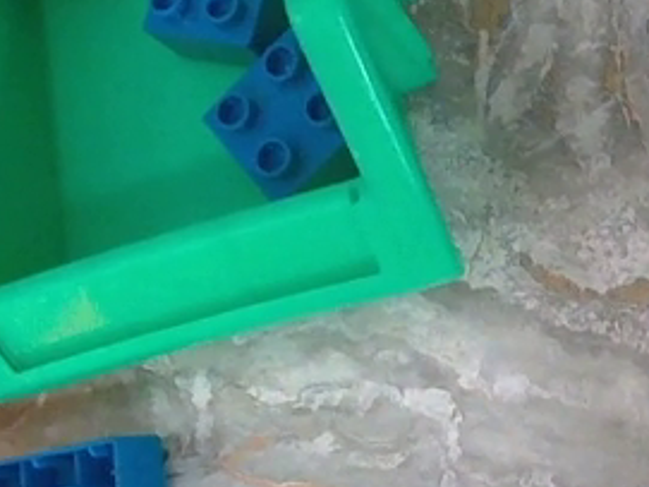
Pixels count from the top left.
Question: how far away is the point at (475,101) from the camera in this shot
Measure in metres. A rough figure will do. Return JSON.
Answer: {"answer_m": 0.22}

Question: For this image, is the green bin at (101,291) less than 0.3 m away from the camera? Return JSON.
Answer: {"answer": true}

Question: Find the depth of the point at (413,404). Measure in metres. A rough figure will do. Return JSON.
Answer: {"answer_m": 0.22}

